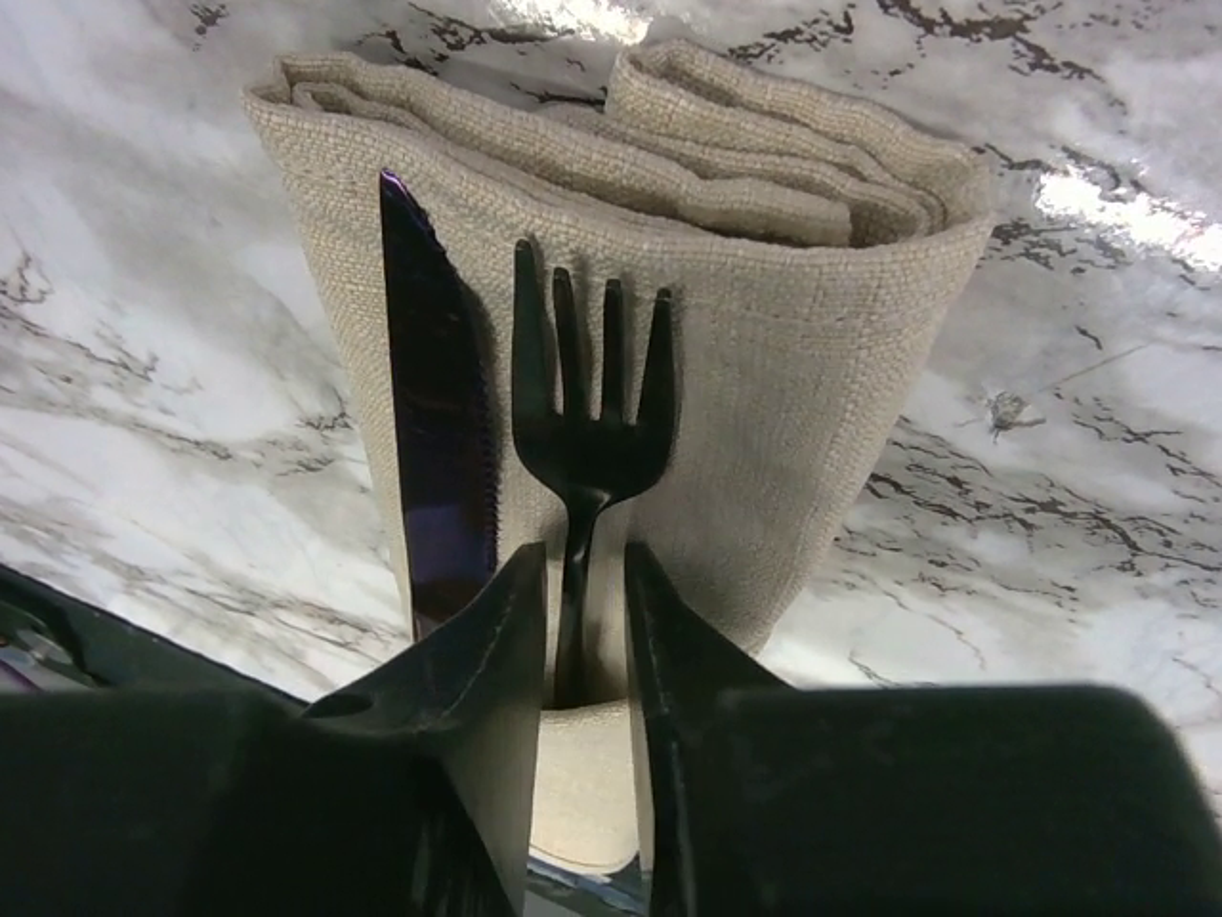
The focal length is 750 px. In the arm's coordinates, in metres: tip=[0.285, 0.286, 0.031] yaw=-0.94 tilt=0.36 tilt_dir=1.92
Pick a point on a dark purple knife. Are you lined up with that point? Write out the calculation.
Dark purple knife: at (440, 383)
Going straight down, the gripper lands at: (585, 561)
Error right in the image: about -0.020 m
Error up in the image: about 0.044 m
Image right, in the arm's axes = (cos(yaw), sin(yaw)) = (cos(-0.94), sin(-0.94)) = (0.590, -0.808)
Image up, in the arm's axes = (-sin(yaw), cos(yaw)) = (0.808, 0.590)
Move = error right * image right + error up * image up = -0.020 * (0.590, -0.808) + 0.044 * (0.808, 0.590) = (0.024, 0.042) m
Goal = tip + move = (0.285, 0.286) + (0.024, 0.042) = (0.309, 0.328) m
Distance to move = sqrt(0.024^2 + 0.042^2) = 0.048 m
Lined up (within 0.02 m)? 0.048 >= 0.02, so no
